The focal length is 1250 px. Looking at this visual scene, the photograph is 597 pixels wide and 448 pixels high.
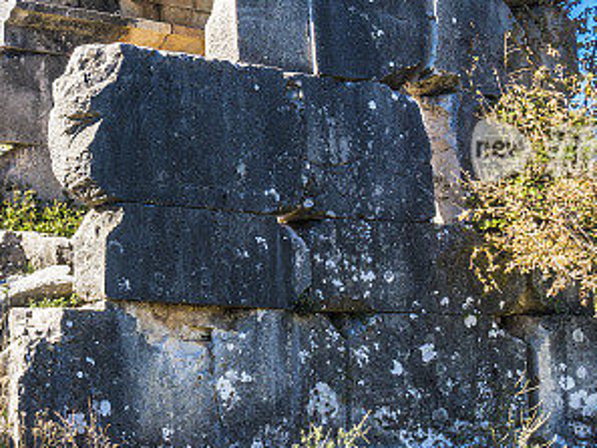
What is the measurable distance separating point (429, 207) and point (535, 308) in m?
0.91

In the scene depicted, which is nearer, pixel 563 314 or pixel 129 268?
pixel 129 268

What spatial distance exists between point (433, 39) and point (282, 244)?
1.77 meters

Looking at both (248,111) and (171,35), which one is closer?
(248,111)

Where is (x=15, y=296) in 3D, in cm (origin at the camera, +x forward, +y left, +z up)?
(681, 157, -41)

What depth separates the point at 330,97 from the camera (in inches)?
282

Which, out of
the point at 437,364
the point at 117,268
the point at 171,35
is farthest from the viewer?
the point at 171,35

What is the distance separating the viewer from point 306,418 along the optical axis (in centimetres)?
678

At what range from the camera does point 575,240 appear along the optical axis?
7170 mm

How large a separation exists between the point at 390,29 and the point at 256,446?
2.61 metres

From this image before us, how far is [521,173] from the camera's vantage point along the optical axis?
7522 millimetres

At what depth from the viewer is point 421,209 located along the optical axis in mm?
7428

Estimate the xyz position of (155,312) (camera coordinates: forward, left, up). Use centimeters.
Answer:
(636, 73, -45)

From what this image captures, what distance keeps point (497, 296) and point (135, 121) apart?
2555 millimetres

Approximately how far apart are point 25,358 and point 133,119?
1336 mm

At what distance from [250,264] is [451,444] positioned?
1639mm

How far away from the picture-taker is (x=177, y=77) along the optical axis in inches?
256

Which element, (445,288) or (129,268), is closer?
(129,268)

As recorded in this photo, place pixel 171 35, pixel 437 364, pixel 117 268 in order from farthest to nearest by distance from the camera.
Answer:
pixel 171 35 > pixel 437 364 > pixel 117 268

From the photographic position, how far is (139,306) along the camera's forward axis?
20.6 ft

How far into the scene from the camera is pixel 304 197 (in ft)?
22.7

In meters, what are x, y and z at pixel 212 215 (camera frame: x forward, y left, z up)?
(6.52, 0.45, 0.04)

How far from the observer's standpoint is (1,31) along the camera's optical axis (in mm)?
9563
